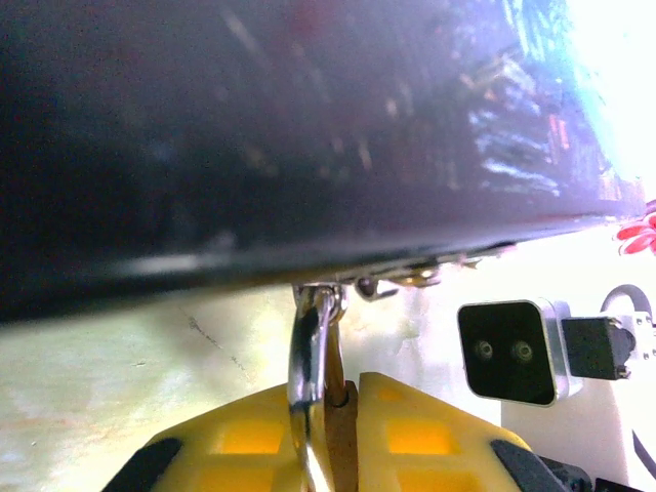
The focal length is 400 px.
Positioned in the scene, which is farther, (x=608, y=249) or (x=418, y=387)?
(x=608, y=249)

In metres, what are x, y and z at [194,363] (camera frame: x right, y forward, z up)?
(-0.039, 0.118, -0.035)

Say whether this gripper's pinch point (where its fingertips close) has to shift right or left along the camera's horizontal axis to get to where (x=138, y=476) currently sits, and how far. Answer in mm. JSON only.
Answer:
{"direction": "left", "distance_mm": 27}

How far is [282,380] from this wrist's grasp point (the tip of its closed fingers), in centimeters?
5.5

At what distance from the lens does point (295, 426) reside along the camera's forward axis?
6.7 cm

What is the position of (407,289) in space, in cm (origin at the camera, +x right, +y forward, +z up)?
(4.5, 22.7, -2.5)

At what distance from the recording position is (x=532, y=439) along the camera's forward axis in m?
0.18

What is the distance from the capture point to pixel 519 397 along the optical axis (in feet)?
0.54

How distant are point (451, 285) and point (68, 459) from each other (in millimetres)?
236

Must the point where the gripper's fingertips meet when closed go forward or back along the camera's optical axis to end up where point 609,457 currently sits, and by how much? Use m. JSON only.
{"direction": "forward", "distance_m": 0.058}

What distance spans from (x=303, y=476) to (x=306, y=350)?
1.9 cm

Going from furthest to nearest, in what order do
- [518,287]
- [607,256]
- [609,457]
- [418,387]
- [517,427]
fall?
[607,256] > [518,287] > [418,387] > [517,427] > [609,457]

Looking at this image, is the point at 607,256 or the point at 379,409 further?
the point at 607,256

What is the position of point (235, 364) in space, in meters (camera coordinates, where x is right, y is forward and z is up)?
(-0.030, 0.129, -0.038)

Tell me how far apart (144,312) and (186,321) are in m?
0.01

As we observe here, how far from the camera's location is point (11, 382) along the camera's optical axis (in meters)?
0.08

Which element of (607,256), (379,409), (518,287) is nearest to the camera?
(379,409)

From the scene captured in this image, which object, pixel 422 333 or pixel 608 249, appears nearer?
pixel 422 333

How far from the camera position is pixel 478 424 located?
6.8cm

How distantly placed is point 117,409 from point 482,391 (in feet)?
0.48

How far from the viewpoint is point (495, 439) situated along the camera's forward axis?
6.3cm

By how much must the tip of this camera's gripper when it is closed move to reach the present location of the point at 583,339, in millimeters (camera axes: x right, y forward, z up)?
(98, 60, -7)

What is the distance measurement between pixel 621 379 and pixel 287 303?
127 mm

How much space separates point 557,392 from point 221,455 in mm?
143

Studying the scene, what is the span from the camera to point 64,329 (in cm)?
9.3

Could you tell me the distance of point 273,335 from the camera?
0.14 meters

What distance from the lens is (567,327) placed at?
159 millimetres
